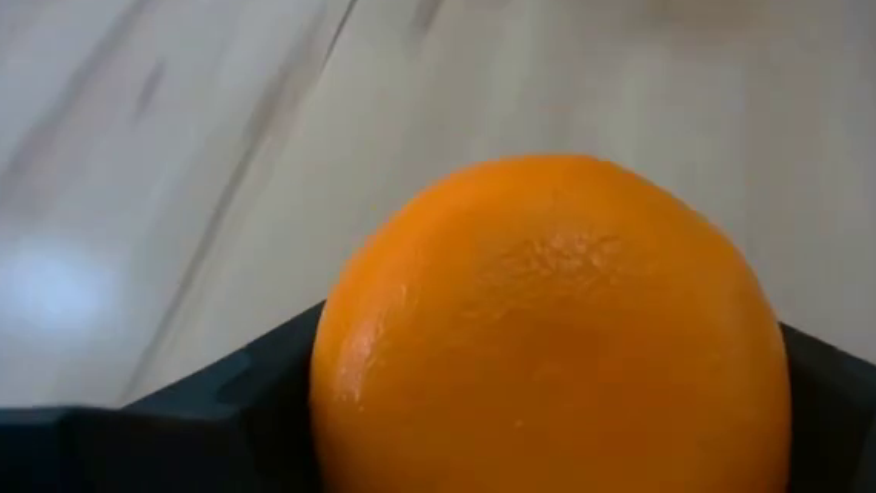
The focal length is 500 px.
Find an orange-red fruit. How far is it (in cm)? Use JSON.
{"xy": [547, 360], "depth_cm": 6.3}
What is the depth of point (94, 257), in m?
0.196
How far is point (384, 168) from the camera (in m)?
0.194
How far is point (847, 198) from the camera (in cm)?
16.5
